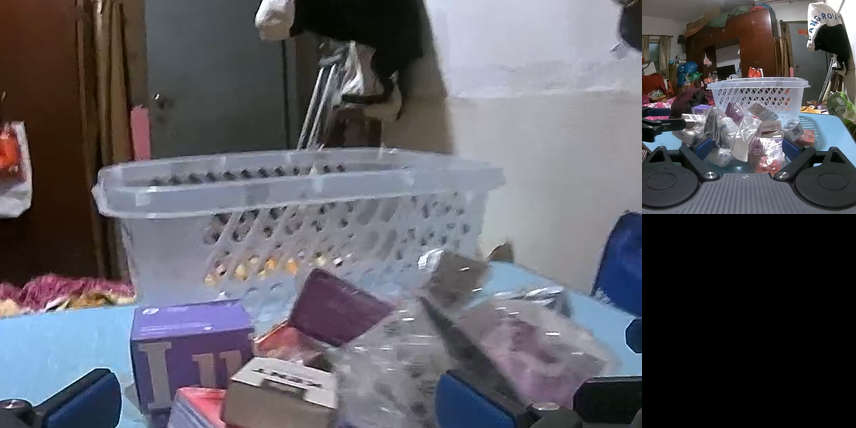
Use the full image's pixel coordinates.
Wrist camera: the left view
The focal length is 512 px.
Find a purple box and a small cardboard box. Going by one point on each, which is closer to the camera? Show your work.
Purple box: pixel (189, 355), depth ≈ 21.6 cm
Small cardboard box: pixel (282, 400), depth ≈ 16.4 cm
Depths: 16.4 < 21.6
Closer: small cardboard box
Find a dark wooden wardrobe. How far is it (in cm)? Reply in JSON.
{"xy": [3, 47], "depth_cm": 202.7}
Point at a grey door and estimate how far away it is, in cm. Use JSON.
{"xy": [215, 47], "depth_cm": 261.6}
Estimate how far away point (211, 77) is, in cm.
265.4
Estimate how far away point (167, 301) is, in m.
0.298
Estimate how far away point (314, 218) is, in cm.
30.1
